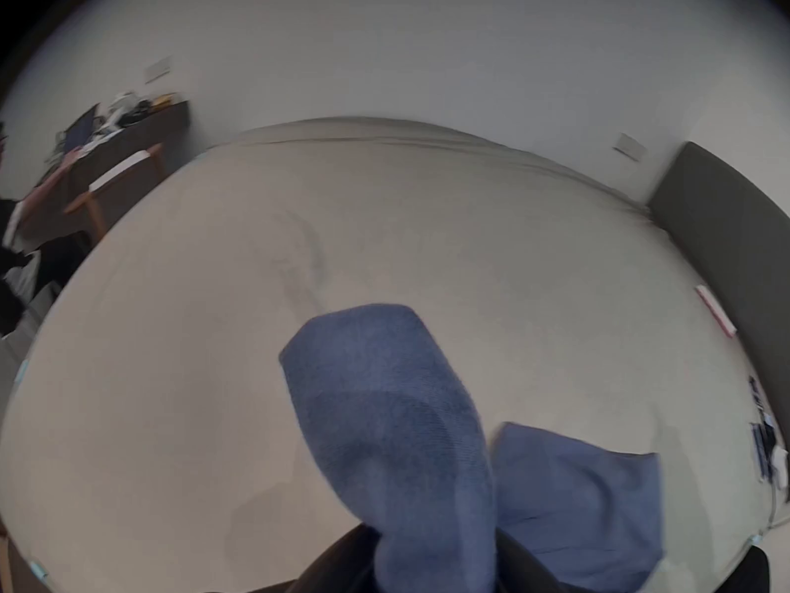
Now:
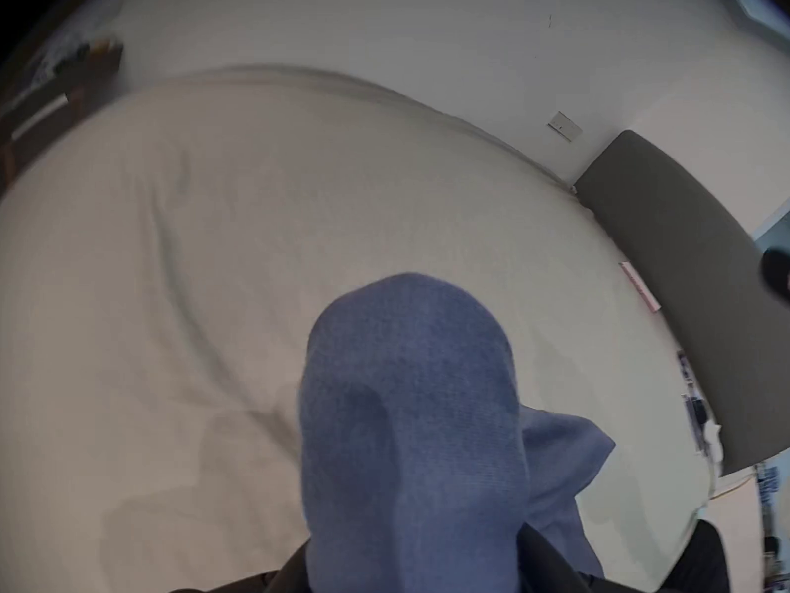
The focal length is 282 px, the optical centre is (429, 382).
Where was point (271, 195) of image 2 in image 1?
[401, 273]
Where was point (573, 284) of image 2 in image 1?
[650, 326]
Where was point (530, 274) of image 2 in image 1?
[612, 325]
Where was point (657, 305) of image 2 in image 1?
[733, 329]
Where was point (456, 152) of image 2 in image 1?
[537, 197]
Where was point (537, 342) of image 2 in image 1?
[617, 390]
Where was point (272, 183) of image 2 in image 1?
[398, 259]
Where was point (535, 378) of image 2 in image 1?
[614, 422]
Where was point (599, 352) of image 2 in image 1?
[670, 391]
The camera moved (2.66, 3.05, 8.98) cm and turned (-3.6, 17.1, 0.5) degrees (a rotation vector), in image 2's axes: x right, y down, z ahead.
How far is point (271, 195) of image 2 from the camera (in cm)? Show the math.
Same point in image 1: (401, 273)
Lens distortion: too large to triangulate
Estimated depth: about 21.7 cm
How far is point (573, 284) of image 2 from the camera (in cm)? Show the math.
Same point in image 1: (650, 326)
Lens distortion: too large to triangulate
Estimated depth: about 43.3 cm
